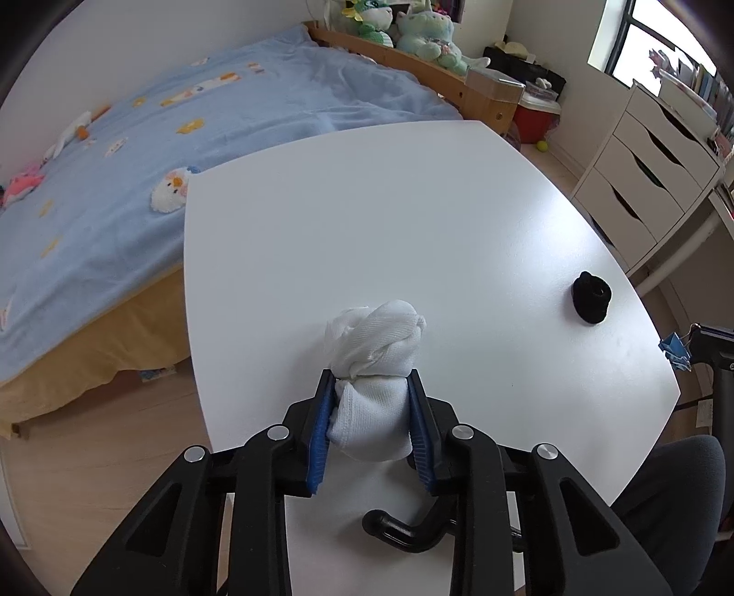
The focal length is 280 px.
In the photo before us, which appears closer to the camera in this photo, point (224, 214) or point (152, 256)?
point (224, 214)

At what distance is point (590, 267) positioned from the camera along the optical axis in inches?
7.18

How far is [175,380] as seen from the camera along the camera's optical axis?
22.81 inches

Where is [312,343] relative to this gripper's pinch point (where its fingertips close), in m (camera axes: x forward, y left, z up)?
(0.014, 0.030, 0.018)

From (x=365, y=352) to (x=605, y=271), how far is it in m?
0.228

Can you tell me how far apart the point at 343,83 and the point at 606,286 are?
0.586 meters

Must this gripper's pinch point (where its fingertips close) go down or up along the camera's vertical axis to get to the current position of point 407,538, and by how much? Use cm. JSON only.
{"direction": "down", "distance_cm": 6.5}

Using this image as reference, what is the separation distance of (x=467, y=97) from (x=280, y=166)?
29.5 cm

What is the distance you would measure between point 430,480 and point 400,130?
0.295m

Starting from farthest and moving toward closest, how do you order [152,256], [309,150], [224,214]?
[152,256], [309,150], [224,214]

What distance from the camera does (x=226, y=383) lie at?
13.2 cm

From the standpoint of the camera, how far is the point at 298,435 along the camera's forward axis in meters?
0.080

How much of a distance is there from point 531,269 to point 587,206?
2.885 feet

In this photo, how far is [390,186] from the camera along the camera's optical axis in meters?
0.203

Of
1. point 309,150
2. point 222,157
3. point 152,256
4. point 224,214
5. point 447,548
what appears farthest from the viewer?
point 222,157

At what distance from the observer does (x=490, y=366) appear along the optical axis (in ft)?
0.469

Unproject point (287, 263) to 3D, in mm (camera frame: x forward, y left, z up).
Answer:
(166, 51, 29)

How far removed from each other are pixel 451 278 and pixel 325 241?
82mm

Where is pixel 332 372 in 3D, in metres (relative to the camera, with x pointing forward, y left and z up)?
(0.109, 0.015, -0.024)

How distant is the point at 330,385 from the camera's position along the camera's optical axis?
10.5 centimetres

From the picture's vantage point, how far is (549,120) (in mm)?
1014

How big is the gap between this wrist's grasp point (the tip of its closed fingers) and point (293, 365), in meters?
0.041

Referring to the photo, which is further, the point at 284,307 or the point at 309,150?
the point at 309,150

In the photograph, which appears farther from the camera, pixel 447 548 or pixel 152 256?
pixel 152 256

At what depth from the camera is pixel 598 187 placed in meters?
0.625

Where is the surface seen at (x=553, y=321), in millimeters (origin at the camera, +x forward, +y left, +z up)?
(158, -120, -7)

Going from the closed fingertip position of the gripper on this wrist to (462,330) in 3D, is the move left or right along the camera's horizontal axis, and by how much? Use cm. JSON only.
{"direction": "right", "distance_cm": 5.1}
